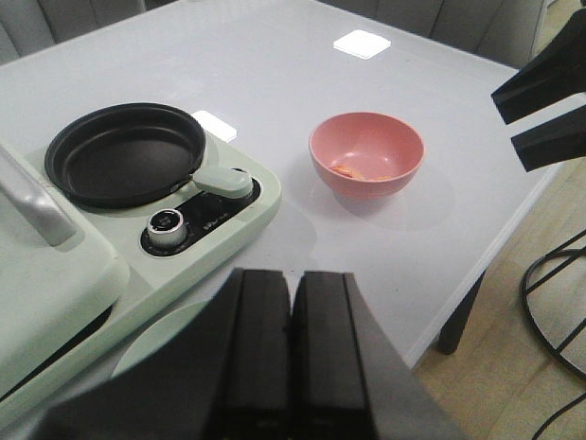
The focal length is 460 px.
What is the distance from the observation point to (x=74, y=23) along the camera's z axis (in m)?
1.247

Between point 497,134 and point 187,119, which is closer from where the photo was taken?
point 187,119

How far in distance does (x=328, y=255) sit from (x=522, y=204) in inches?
9.72

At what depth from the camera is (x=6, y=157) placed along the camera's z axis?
1.211 feet

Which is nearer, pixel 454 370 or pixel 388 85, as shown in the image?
pixel 388 85

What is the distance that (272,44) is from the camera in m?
0.840

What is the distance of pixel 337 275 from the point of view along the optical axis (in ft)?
0.371

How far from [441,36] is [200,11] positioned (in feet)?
1.628

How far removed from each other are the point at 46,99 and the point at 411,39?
0.633 meters

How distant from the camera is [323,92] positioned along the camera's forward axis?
0.728m

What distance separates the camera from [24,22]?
1158mm

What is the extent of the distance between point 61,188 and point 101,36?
20.42 inches

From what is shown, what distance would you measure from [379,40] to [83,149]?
0.569 m

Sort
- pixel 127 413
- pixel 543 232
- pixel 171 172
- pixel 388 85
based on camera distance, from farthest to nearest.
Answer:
pixel 543 232 > pixel 388 85 > pixel 171 172 > pixel 127 413

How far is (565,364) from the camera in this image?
124.3 centimetres

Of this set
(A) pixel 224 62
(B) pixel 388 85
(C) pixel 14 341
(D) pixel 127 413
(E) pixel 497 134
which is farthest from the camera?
(A) pixel 224 62

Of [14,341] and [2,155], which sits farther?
[2,155]

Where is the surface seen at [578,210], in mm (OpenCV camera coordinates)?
(1002, -34, 1637)

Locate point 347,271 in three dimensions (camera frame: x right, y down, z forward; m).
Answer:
(0.057, 0.053, 0.488)

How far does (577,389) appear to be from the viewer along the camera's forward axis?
3.965 ft

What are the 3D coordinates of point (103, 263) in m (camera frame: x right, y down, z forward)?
(-0.142, 0.032, 0.352)

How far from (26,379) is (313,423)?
346 mm

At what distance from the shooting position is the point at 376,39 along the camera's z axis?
854 millimetres
